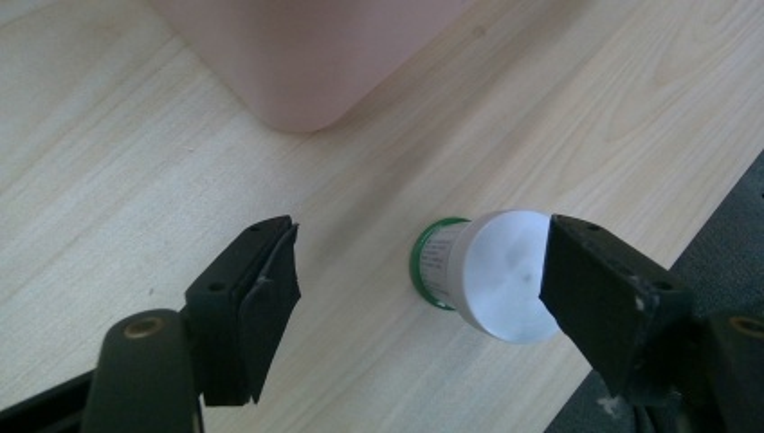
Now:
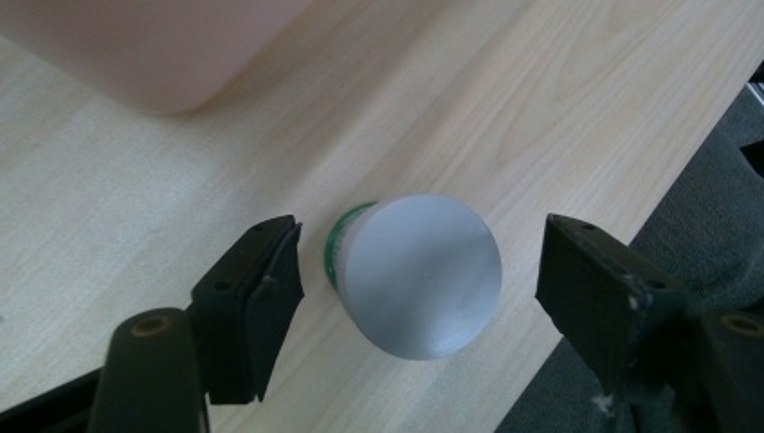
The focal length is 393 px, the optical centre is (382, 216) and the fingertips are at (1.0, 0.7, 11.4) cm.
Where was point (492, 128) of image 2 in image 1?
[554, 162]
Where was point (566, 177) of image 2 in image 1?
[614, 208]
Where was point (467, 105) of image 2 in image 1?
[534, 140]
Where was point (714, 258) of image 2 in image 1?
[738, 296]
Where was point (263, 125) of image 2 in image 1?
[368, 146]
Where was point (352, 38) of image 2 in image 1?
[443, 79]
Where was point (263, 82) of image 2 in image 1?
[371, 110]
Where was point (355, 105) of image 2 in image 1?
[443, 135]
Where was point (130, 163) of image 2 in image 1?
[257, 173]
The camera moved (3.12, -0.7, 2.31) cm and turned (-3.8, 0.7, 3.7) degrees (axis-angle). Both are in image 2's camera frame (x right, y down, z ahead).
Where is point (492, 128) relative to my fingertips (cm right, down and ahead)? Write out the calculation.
Same point in image 1: (554, 162)
Lens distortion: small
Corrected for the turn = (554, 162) rotated by (3.8, -0.7, -3.7) degrees = (546, 125)
Disparity in x = 546 - 492 = 54 px
Pixels from centre = 546 - 382 = 164 px
Depth = (focal length · move right - pixels from centre · move ahead) / disparity = (393 · 3.12 - 164 · 2.31) / 54 = (1226.16 - 378.84) / 54 = 847.32 / 54 = 15.7 cm
Right of the camera = (x - centre x) · depth / focal length = (492 - 382) · 15.7 / 393 = 4.4 cm
Down from the camera = (y - centre y) · depth / focal length = (128 - 216) · 15.7 / 393 = -3.5 cm
Offset = (right, down, depth) - fingertips = (4.4, -3.5, 15.7) - (1.0, 0.7, 11.4) = (3.4, -4.2, 4.3) cm
Is that point where the fingertips would close? no
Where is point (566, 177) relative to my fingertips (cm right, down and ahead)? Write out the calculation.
Same point in image 1: (614, 208)
Lens distortion: small
Corrected for the turn = (614, 208) rotated by (3.8, -0.7, -3.7) degrees = (607, 167)
Disparity in x = 607 - 566 = 41 px
Pixels from centre = 607 - 382 = 225 px
Depth = (focal length · move right - pixels from centre · move ahead) / disparity = (393 · 3.12 - 225 · 2.31) / 41 = (1226.16 - 519.75) / 41 = 706.41 / 41 = 17.2 cm
Right of the camera = (x - centre x) · depth / focal length = (566 - 382) · 17.2 / 393 = 8.1 cm
Down from the camera = (y - centre y) · depth / focal length = (177 - 216) · 17.2 / 393 = -1.7 cm
Offset = (right, down, depth) - fingertips = (8.1, -1.7, 17.2) - (1.0, 0.7, 11.4) = (7.1, -2.4, 5.8) cm
Is that point where the fingertips would close? no
